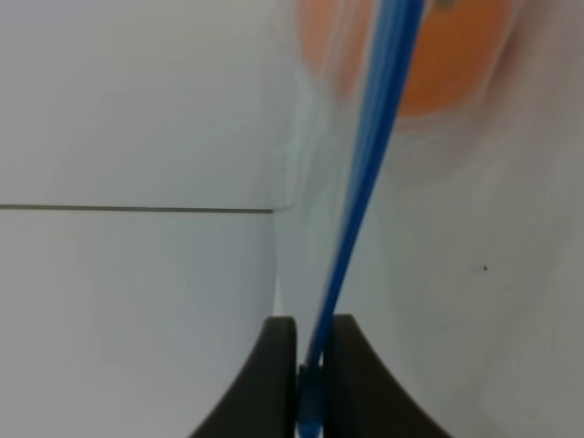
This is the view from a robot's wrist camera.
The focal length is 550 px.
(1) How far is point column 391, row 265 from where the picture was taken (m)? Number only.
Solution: 0.248
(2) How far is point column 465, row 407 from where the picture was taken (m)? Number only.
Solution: 0.203
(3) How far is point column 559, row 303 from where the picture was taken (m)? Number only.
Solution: 0.171
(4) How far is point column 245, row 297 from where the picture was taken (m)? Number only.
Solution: 0.504
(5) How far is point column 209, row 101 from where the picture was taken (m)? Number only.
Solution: 0.452
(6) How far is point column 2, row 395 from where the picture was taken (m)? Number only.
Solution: 0.494
